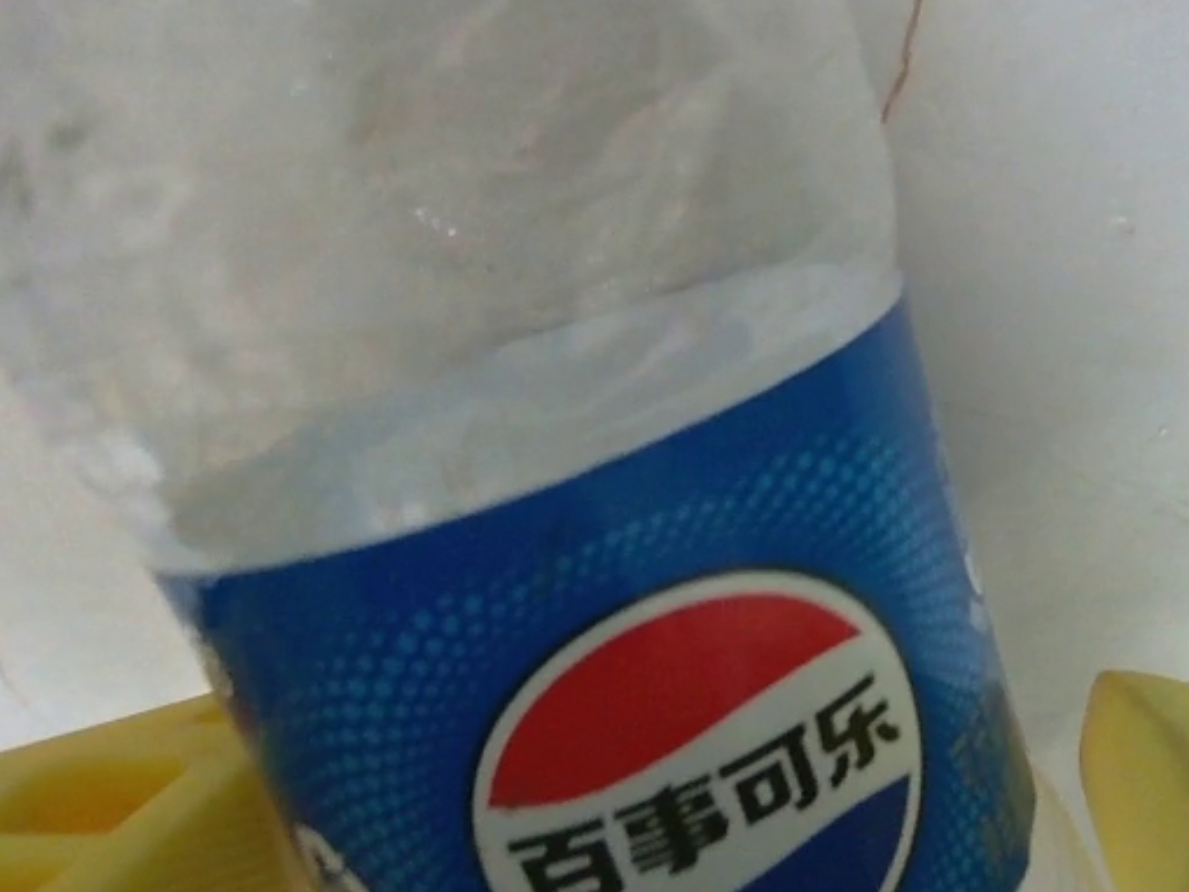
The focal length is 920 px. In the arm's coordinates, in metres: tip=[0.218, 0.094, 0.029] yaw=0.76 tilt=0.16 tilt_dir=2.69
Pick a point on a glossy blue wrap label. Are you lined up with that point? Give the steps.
Glossy blue wrap label: pixel (680, 690)
Spot straight below the gripper: (742, 625)
Error right in the image ≈ -0.001 m
Error up in the image ≈ 0.025 m (measured parallel to the ground, though from here the point appears below the landing spot)
Image right, in the arm's axes = (cos(yaw), sin(yaw)) = (cos(0.76), sin(0.76)) = (0.725, 0.689)
Image up, in the arm's axes = (-sin(yaw), cos(yaw)) = (-0.689, 0.725)
Move = error right · image right + error up · image up = -0.001 · (0.725, 0.689) + 0.025 · (-0.689, 0.725) = (-0.018, 0.017) m
Target = tip + move = (0.218, 0.094) + (-0.018, 0.017) = (0.200, 0.111) m
Length of the move = √((-0.018)² + 0.017²) = 0.025 m
Lined up (within 0.02 m)? 0.025 ≥ 0.02, so no
